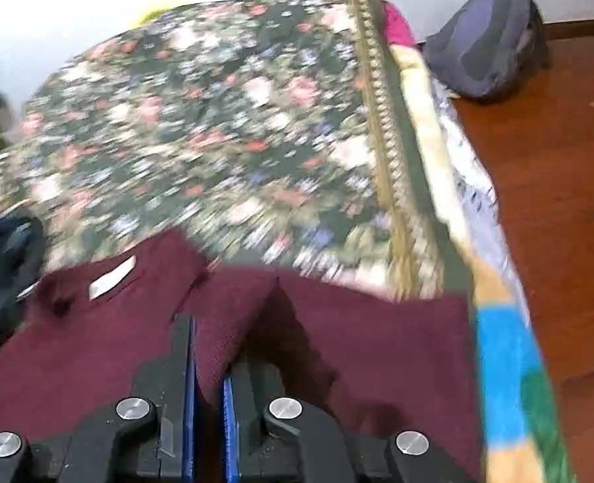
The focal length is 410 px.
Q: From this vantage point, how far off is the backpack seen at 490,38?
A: 1.070 m
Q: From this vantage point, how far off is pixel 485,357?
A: 0.268 m
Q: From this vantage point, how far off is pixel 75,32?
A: 1.258 m
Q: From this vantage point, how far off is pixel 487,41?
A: 1.079 m
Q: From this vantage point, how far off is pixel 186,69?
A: 0.622 m
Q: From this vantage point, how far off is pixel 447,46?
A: 1.182 m
